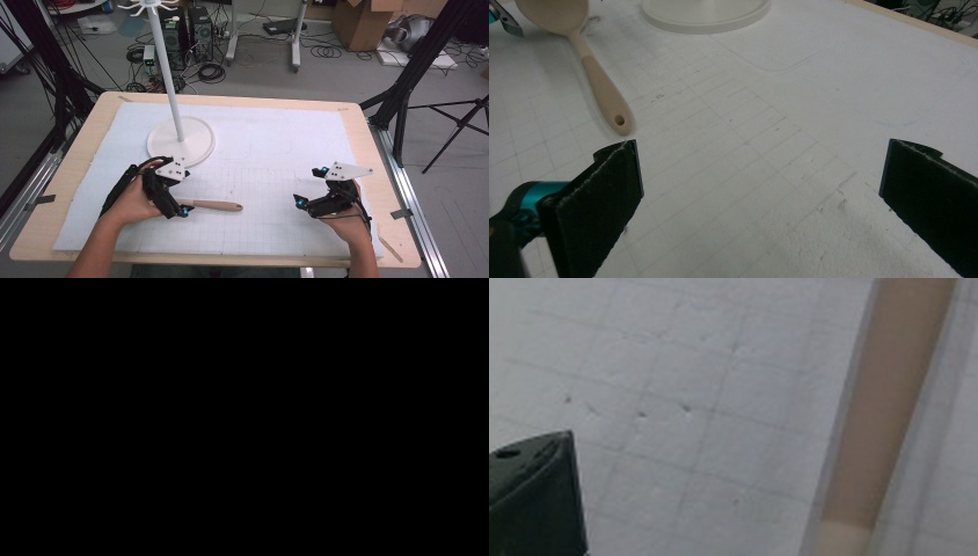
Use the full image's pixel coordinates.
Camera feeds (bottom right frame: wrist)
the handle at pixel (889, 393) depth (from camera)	14 cm
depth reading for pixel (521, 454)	8 cm
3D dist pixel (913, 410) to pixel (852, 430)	2 cm
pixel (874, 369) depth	15 cm
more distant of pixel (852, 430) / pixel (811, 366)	pixel (811, 366)
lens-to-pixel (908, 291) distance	15 cm
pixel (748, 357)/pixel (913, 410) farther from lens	pixel (748, 357)
